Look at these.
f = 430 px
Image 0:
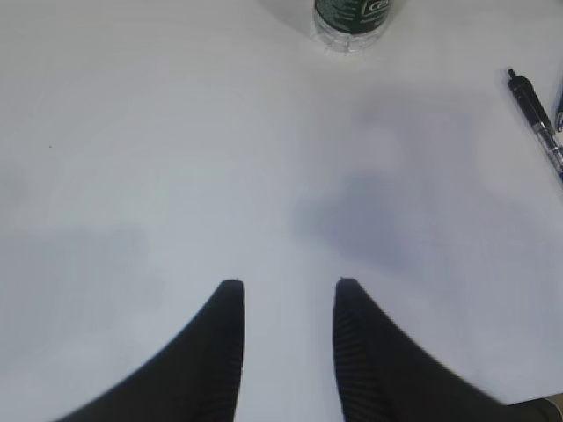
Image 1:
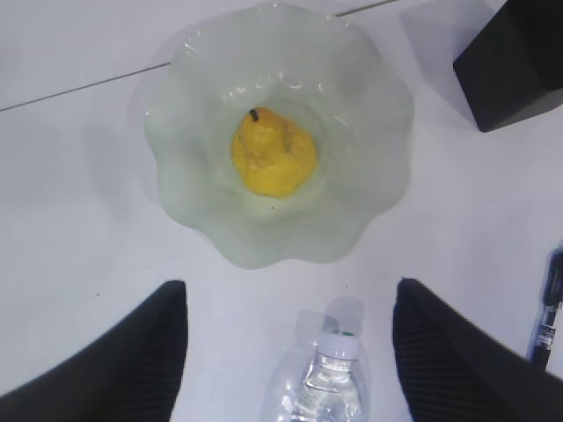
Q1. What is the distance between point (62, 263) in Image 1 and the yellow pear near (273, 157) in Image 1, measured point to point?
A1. A string stretched from point (62, 263) in Image 1 to the yellow pear near (273, 157) in Image 1 would measure 8.5 inches.

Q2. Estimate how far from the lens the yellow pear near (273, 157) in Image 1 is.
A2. The yellow pear near (273, 157) in Image 1 sits 13.0 inches from the camera.

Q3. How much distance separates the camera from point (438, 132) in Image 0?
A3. Point (438, 132) in Image 0 sits 13.7 inches from the camera.

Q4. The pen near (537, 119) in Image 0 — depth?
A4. The range from the camera to the pen near (537, 119) in Image 0 is 13.7 inches.

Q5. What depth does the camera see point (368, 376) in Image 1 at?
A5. The depth of point (368, 376) in Image 1 is 14.7 inches.

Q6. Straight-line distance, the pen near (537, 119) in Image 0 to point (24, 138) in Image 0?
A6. The segment joining the pen near (537, 119) in Image 0 and point (24, 138) in Image 0 has a length of 15.9 inches.

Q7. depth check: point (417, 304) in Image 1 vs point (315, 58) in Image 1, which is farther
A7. In terms of distance to the camera, between point (417, 304) in Image 1 and point (315, 58) in Image 1 the larger belongs to point (315, 58) in Image 1.

